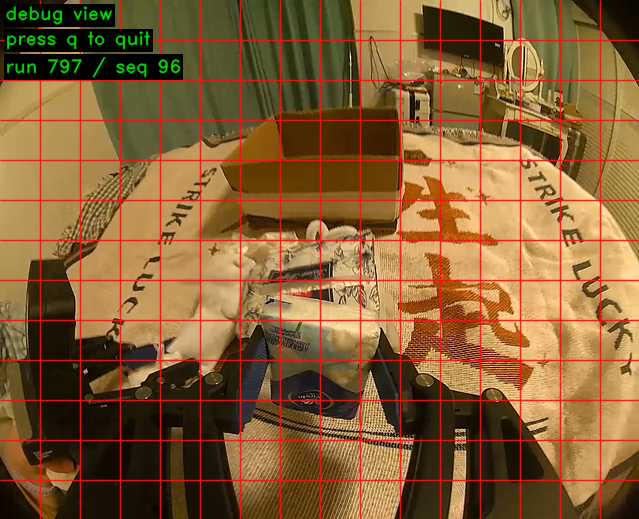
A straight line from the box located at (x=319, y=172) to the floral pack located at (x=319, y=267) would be 12.4 centimeters long.
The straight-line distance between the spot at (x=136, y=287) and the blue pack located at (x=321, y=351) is 37.7 centimeters.
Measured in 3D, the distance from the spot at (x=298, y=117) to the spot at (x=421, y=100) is 147.0 centimeters.
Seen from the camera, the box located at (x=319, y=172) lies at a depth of 25.0 centimeters.
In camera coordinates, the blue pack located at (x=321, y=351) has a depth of 9.8 centimeters.
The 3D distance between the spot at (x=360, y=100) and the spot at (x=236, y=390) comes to 222.7 centimeters.
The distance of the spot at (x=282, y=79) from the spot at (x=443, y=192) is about 208.6 centimeters.
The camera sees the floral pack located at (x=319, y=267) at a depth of 18.0 centimeters.
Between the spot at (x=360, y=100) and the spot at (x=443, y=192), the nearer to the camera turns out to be the spot at (x=443, y=192).
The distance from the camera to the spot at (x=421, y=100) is 128.6 centimeters.
